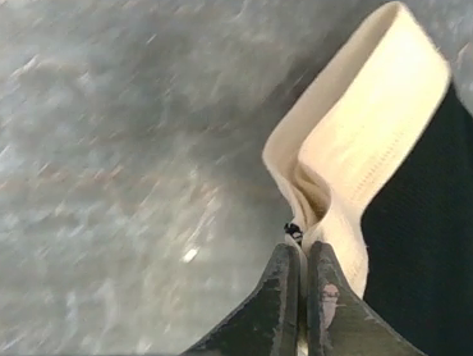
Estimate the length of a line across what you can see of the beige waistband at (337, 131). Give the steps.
Actual size: about 4.3 cm
Edge pixels: (289, 112), (403, 158)
Apparent size = sqrt((403 - 289)^2 + (158 - 112)^2) = 123 px
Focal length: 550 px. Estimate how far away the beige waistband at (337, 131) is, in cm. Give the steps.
Depth = focal length * actual size / apparent size = 550 * 4.3 / 123 = 19.2 cm
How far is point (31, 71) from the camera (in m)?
0.171
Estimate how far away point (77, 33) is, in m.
0.173
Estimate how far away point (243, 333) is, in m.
0.087
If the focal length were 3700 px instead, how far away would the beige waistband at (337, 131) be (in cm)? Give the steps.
Depth = focal length * actual size / apparent size = 3700 * 4.3 / 123 = 129.3 cm
